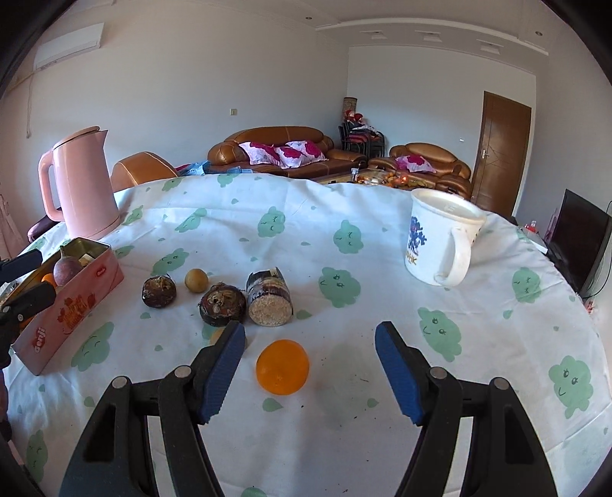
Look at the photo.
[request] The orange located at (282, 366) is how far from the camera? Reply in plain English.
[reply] About 138 mm from the camera.
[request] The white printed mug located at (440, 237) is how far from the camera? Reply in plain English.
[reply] About 221 mm from the camera.
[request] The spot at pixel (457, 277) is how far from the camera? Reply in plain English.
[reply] About 203 mm from the camera.
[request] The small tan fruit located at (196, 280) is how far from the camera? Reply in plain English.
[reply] About 223 mm from the camera.
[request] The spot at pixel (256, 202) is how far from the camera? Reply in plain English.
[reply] About 381 mm from the camera.
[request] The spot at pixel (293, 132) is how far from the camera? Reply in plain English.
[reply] About 2916 mm from the camera.
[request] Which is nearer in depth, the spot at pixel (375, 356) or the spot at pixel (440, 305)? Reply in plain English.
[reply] The nearer one is the spot at pixel (375, 356).
